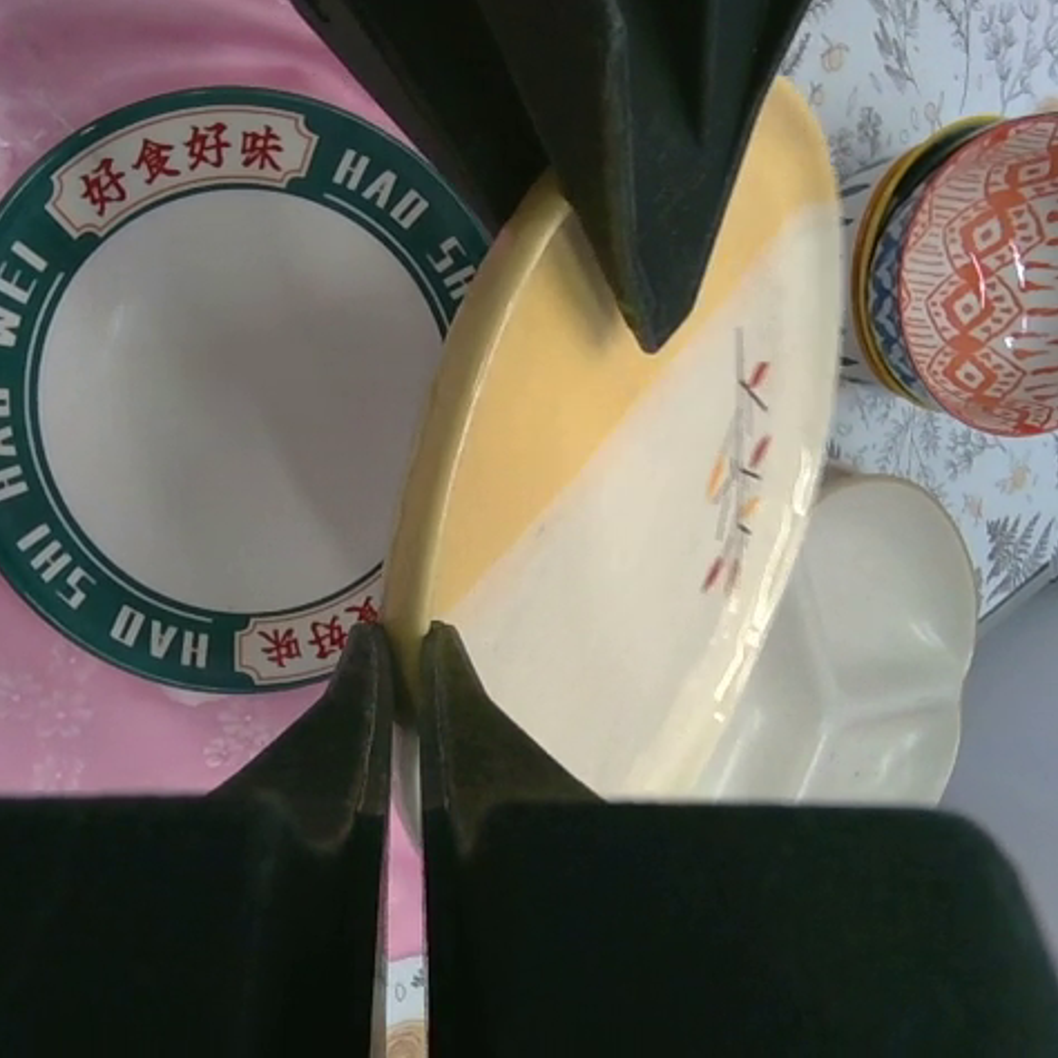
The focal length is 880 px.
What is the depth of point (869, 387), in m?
0.46
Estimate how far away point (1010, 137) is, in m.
0.32
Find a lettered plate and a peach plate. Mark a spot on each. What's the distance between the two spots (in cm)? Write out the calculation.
Lettered plate: at (219, 411), depth ≈ 30.2 cm
Peach plate: at (643, 523), depth ≈ 20.2 cm
Offset in the image plane ≈ 12.7 cm
Depth offset = 30.2 - 20.2 = 10.0 cm
Distance = √(offset in the image plane² + depth offset²) = √(12.7² + 10.0²) = 16.2 cm
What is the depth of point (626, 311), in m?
0.15
